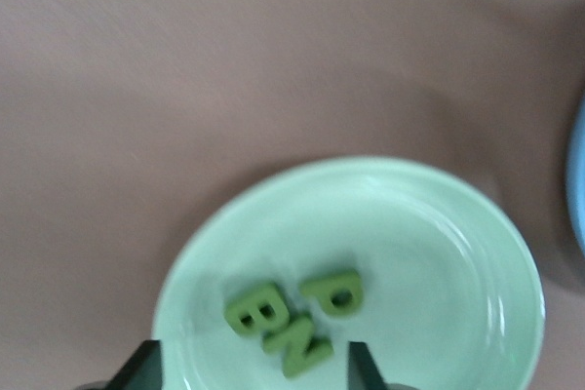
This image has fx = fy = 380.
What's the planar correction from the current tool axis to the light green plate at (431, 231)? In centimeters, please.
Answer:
Right: 8.8 cm / up: 5.7 cm
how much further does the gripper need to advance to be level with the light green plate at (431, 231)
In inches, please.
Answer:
1.2 in
